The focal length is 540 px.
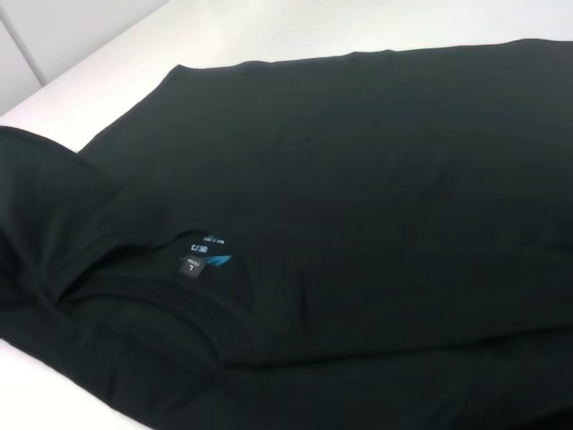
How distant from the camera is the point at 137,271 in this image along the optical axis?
38.9 cm

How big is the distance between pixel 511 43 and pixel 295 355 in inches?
14.18

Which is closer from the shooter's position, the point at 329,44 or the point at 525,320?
the point at 525,320

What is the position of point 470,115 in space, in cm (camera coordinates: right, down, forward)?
(13.7, -7.8, 41.8)

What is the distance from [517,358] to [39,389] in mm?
267

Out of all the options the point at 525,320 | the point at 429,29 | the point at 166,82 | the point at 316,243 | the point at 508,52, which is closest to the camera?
the point at 525,320

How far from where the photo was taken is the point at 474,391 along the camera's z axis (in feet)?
0.793

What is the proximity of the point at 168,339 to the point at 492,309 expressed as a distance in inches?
7.23

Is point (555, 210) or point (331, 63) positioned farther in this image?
point (331, 63)

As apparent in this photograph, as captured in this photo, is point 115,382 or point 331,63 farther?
point 331,63

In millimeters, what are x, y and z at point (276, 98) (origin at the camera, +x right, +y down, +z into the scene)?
(-16, -121, 552)

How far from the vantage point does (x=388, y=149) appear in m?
0.416

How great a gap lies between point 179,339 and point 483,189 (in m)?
0.210

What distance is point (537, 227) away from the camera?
307 mm

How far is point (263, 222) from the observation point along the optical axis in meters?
0.391

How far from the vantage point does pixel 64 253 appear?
44.0cm

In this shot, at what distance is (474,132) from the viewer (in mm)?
399

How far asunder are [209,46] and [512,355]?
0.628 m

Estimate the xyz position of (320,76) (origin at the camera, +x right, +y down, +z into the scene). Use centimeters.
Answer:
(2.9, -14.4, 56.0)

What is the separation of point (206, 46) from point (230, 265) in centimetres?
49.2

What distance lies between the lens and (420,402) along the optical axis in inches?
9.62

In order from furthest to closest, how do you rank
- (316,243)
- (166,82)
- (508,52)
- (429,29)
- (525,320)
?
(166,82), (429,29), (508,52), (316,243), (525,320)

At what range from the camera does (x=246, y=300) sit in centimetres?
33.1
